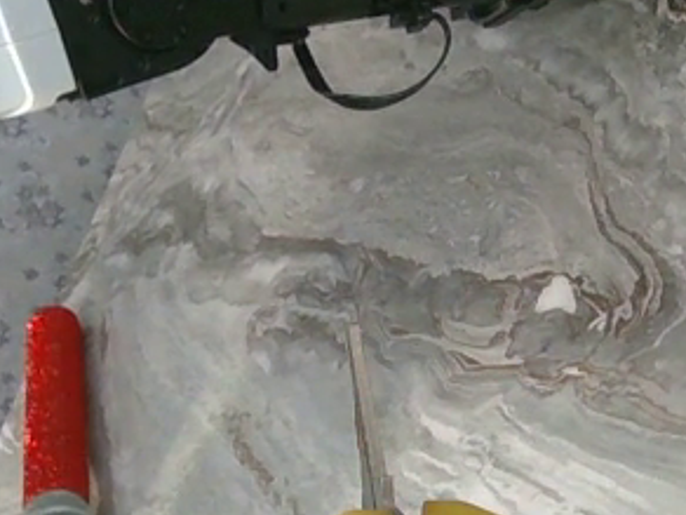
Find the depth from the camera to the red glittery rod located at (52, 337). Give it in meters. I'd say 0.68 m.
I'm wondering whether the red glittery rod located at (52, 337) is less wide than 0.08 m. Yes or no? yes
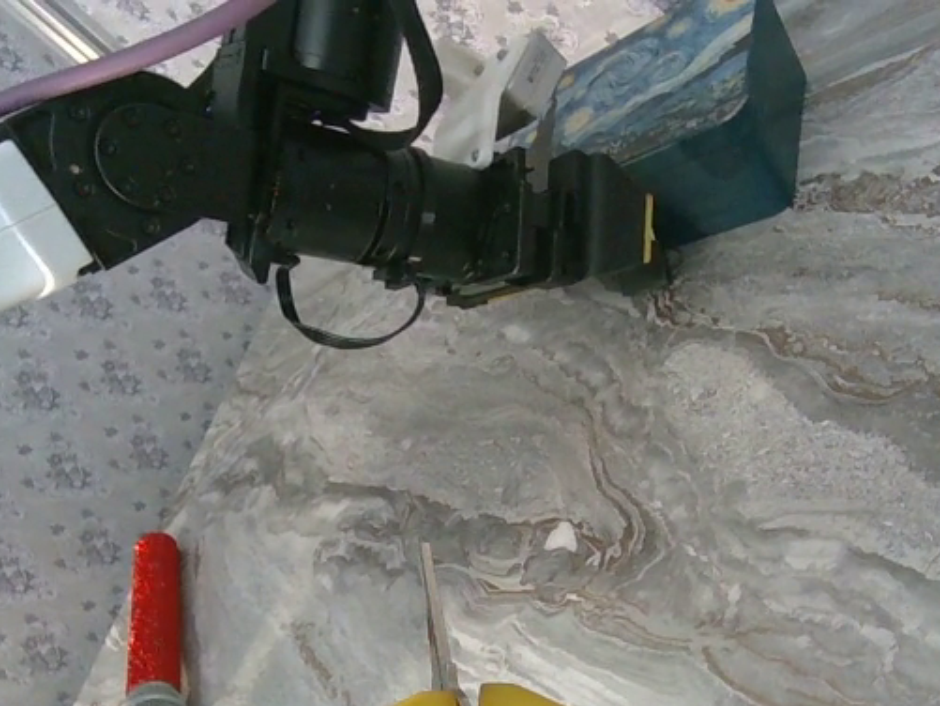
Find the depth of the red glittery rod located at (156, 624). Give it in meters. I'd say 0.60 m.
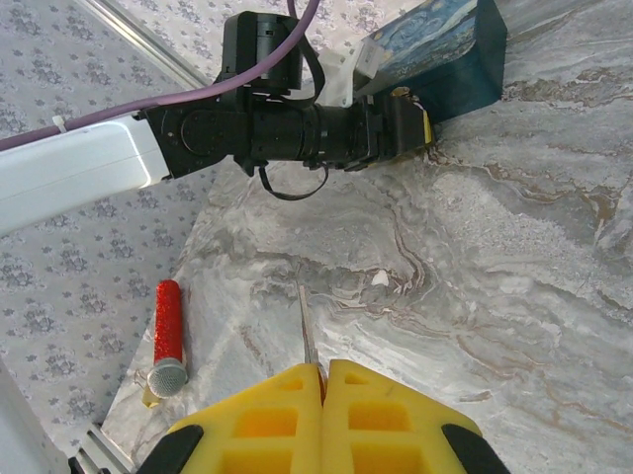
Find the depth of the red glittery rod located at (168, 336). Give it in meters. I'd say 0.59 m.
